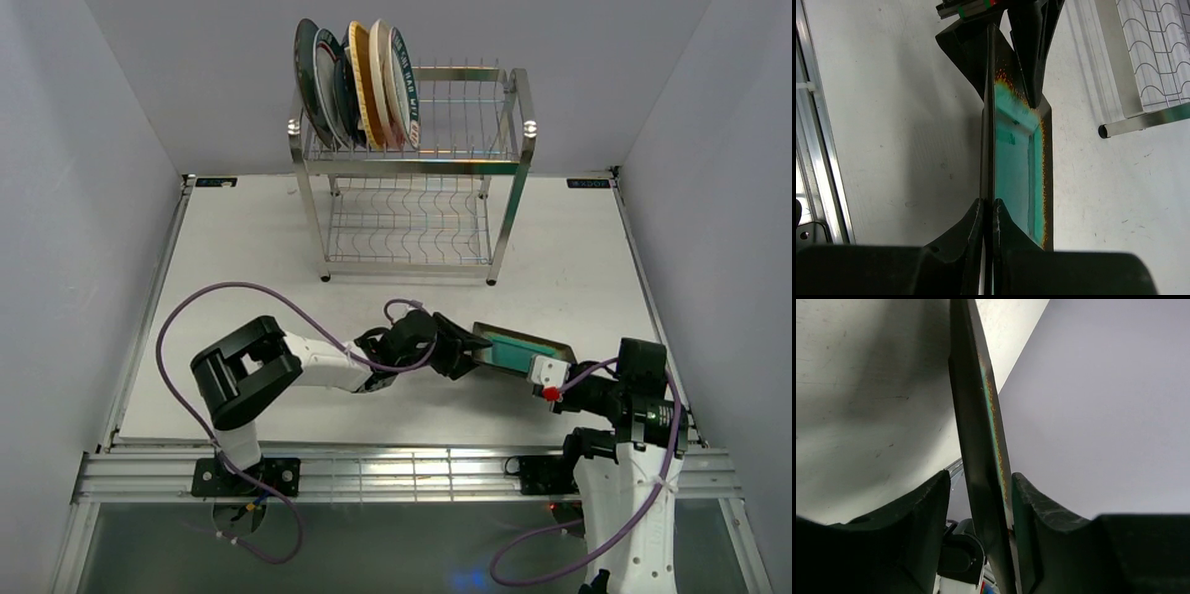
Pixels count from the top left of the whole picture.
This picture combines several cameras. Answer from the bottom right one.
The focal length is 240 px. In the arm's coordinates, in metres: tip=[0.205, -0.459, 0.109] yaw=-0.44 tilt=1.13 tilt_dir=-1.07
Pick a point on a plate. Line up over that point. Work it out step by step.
Plate: at (981, 452)
Where the gripper would land: (979, 475)
Gap right in the picture ≈ 0.013 m
Gap up in the picture ≈ 0.000 m
Picture right, in the arm's axes = (cos(yaw), sin(yaw)) = (cos(-0.44), sin(-0.44)) = (0.905, -0.426)
Picture up, in the arm's axes = (-sin(yaw), cos(yaw)) = (0.426, 0.905)
Move = gap right * picture right + gap up * picture up = 0.013 * (0.905, -0.426) + 0.000 * (0.426, 0.905) = (0.012, -0.006) m
New position = tip + move = (0.205, -0.459) + (0.012, -0.006) = (0.217, -0.465) m
Distance to move = sqrt(0.012^2 + (-0.006)^2) = 0.013 m
Already lined up (within 0.02 m)? 0.013 < 0.02, so yes
